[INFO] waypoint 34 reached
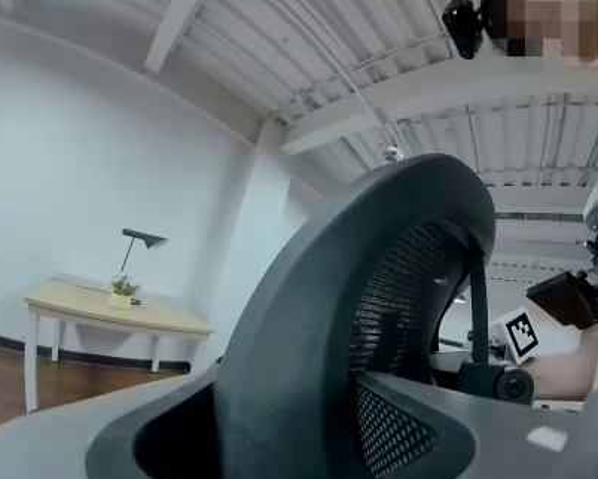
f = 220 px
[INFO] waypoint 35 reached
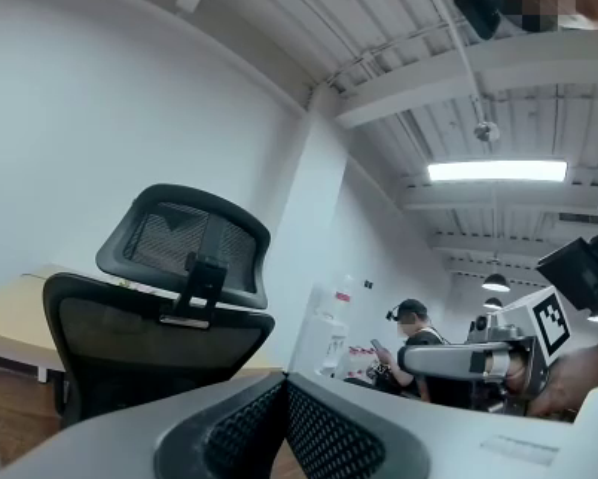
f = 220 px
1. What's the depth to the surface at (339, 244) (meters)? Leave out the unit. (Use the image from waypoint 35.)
2.42
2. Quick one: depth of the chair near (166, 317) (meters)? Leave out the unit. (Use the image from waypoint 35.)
0.33
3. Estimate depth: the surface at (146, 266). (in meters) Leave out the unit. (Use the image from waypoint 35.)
0.31
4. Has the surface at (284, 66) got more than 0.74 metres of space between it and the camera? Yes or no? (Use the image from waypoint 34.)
Yes
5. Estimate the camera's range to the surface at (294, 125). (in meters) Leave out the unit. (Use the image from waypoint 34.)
2.40
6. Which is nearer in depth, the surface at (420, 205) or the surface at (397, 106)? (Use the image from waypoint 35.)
surface at (397, 106)
